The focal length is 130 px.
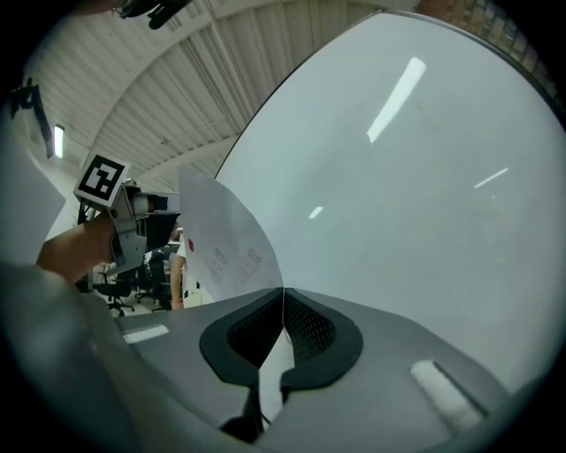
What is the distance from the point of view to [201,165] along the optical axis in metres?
2.163

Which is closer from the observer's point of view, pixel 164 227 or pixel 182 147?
pixel 164 227

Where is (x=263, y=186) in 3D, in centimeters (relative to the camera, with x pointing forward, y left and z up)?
(24.2, 3.7, 7.0)

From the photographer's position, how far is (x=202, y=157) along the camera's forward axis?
1.818 metres

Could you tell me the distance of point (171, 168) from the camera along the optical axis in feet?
6.132

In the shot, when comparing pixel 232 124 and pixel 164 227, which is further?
pixel 232 124

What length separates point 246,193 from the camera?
306 mm

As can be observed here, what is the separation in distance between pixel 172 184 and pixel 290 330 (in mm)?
3599

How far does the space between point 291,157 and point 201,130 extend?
2.095 metres

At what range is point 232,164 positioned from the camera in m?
0.498

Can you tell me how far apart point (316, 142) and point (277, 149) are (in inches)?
3.86

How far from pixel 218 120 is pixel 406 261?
6.874 feet

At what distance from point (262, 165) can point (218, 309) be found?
0.868ft

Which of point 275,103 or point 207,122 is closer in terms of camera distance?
point 275,103

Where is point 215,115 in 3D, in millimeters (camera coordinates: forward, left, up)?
(1285, 854, 1354)

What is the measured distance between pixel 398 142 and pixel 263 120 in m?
0.374

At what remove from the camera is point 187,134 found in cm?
145.4

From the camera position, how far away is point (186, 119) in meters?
1.234

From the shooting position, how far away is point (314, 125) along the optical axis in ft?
0.528

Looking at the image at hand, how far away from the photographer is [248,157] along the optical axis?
0.345 m

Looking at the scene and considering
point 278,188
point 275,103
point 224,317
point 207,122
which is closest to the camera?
point 224,317

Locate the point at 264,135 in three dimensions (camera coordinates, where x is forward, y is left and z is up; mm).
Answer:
(290, 46, 215)

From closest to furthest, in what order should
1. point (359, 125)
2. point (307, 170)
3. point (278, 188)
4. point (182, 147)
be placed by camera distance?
1. point (359, 125)
2. point (307, 170)
3. point (278, 188)
4. point (182, 147)
